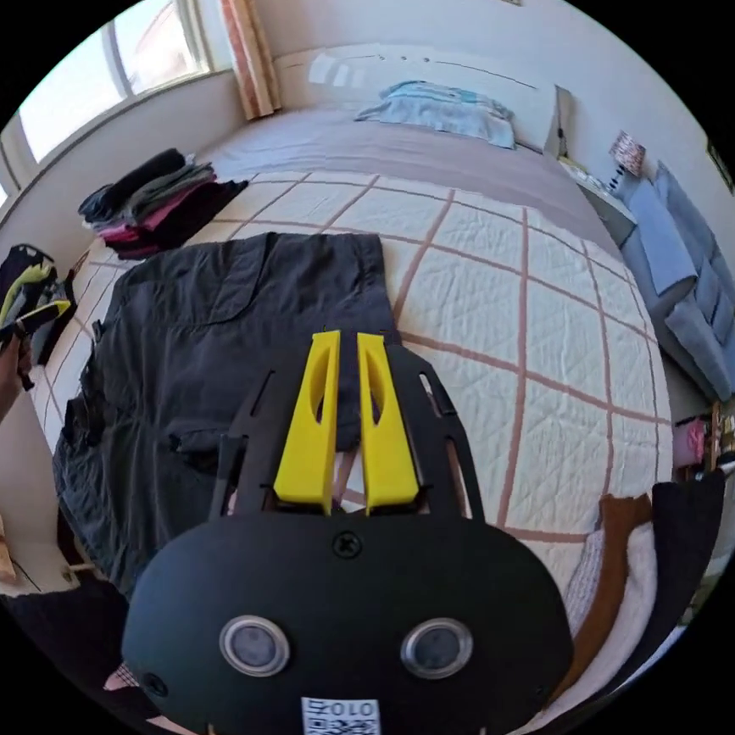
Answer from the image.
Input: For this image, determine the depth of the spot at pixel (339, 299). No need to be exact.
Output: 14 in
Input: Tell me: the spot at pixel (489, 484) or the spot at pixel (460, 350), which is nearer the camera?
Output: The spot at pixel (489, 484)
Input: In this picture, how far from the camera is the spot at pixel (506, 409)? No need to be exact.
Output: 11 in
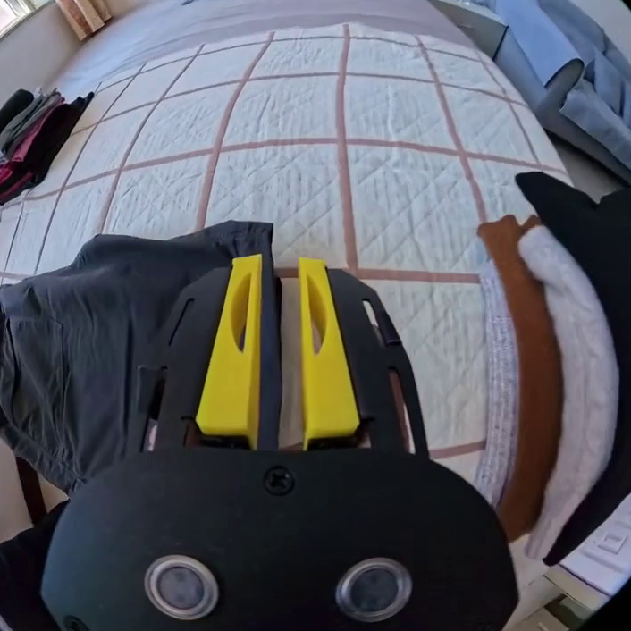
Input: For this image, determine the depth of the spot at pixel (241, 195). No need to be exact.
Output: 13 in
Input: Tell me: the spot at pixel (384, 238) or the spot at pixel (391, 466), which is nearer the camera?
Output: The spot at pixel (391, 466)
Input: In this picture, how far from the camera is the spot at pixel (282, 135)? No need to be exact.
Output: 13 in
